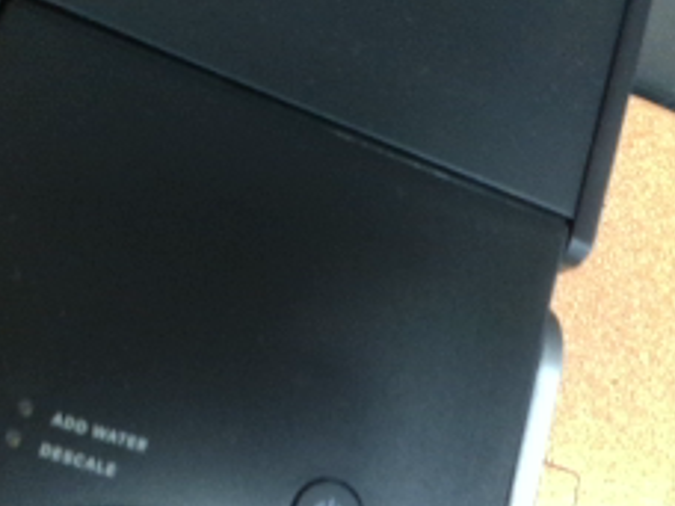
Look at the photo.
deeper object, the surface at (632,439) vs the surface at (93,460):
surface at (632,439)
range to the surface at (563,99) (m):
0.177
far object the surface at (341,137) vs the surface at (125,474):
surface at (341,137)
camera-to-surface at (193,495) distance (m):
0.142
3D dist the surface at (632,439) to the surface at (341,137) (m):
0.407
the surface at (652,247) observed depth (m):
0.540
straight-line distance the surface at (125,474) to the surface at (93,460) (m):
0.005
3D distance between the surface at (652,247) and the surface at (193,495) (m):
0.451
